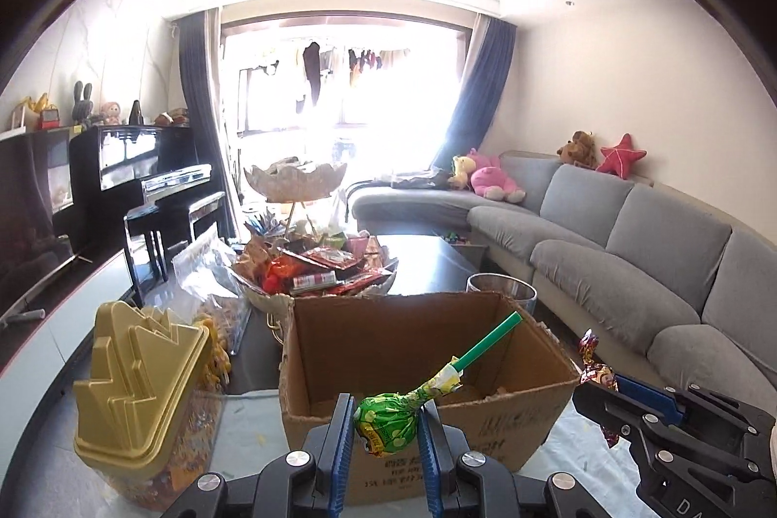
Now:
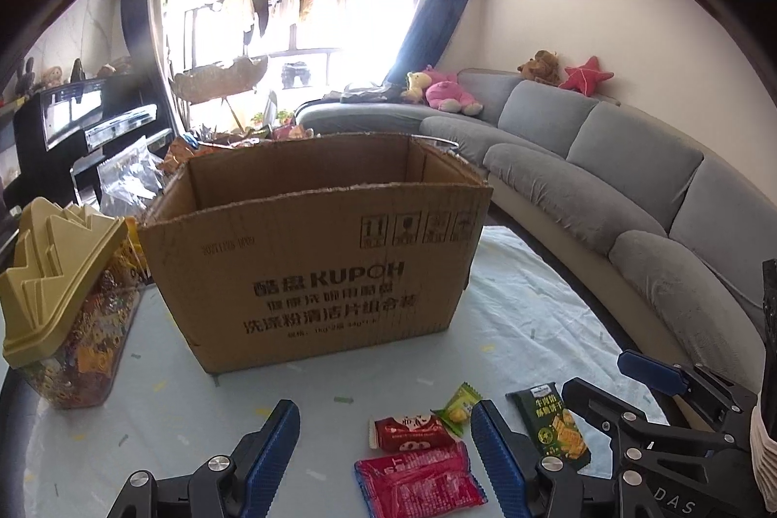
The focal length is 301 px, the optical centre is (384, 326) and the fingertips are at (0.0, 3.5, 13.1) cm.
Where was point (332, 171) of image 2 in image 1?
[427, 329]
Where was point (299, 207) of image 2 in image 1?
[441, 416]
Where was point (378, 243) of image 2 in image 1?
[492, 432]
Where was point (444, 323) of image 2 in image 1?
[518, 467]
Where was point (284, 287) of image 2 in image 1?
[411, 462]
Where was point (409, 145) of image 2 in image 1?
[499, 304]
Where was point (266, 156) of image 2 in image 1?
[369, 312]
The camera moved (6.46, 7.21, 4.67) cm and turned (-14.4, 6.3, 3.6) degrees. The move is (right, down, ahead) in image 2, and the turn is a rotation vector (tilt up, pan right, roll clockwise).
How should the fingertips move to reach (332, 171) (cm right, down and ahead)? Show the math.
In image 1: (427, 329)
Lens distortion: too large to triangulate
Depth ~ 26.9 cm
Right of the camera ~ -5.2 cm
Down from the camera ~ -15.5 cm
Offset = (right, down, depth) - fingertips = (-5.2, -15.5, 26.9) - (0.0, 3.5, 13.1) = (-5.2, -19.0, 13.8) cm
Would closing now pinch that exact spot? no
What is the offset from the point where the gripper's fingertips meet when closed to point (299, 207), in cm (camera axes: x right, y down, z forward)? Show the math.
In image 1: (441, 416)
Lens distortion: too large to triangulate
Depth ~ 14.9 cm
Right of the camera ~ -4.6 cm
Down from the camera ~ -6.4 cm
Offset = (right, down, depth) - fingertips = (-4.6, -6.4, 14.9) - (0.0, 3.5, 13.1) = (-4.6, -9.9, 1.8) cm
Would closing now pinch that exact spot? no
